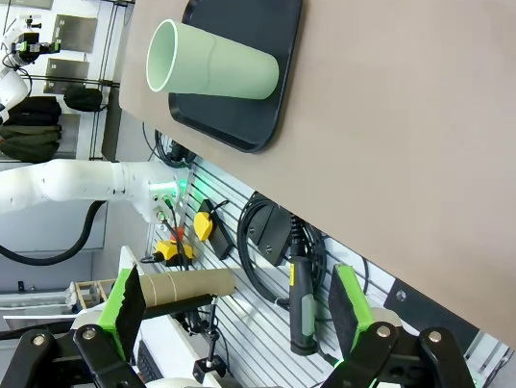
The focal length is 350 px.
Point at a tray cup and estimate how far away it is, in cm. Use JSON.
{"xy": [211, 61], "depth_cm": 38.4}
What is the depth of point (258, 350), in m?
0.708
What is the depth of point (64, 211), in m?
4.095
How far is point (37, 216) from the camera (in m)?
3.944
